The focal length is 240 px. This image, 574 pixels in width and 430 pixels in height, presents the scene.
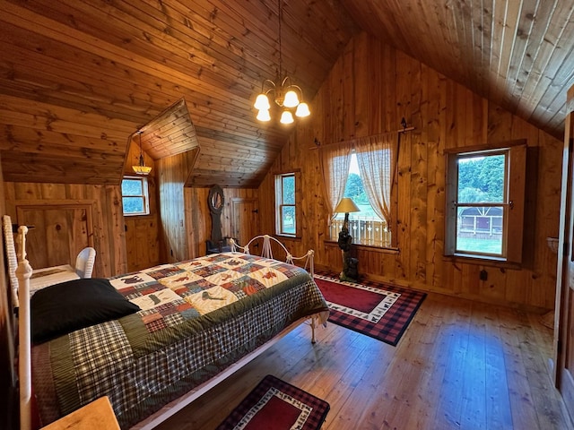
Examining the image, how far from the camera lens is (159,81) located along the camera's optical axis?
110 inches

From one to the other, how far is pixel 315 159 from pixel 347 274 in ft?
7.06

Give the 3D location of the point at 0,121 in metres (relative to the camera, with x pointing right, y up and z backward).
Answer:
(-2.78, 0.91, -2.30)

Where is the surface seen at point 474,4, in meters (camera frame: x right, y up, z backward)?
(1.16, 1.30, -1.46)

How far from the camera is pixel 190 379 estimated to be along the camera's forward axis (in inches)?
52.2

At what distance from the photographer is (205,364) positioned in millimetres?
1395

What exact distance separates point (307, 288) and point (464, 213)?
263 cm

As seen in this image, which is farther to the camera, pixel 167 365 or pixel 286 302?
pixel 286 302

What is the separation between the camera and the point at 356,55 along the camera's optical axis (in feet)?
12.6

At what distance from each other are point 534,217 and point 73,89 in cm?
522

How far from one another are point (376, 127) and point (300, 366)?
3.44 m

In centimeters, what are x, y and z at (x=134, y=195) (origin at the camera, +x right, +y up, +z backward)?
(-319, 40, -498)

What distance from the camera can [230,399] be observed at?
1702mm

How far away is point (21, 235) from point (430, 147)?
423cm

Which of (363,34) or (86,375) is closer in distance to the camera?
(86,375)

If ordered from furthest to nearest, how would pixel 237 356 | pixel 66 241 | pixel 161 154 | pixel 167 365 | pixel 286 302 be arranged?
pixel 161 154, pixel 66 241, pixel 286 302, pixel 237 356, pixel 167 365

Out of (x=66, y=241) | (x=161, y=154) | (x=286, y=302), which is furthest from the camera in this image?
(x=161, y=154)

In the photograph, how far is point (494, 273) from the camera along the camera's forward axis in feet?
9.89

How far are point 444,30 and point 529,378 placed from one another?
2.91 m

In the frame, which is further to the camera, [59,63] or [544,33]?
[59,63]

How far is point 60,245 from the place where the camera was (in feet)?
10.6

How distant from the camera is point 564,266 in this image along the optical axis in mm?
1606

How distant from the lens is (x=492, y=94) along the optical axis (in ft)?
8.62
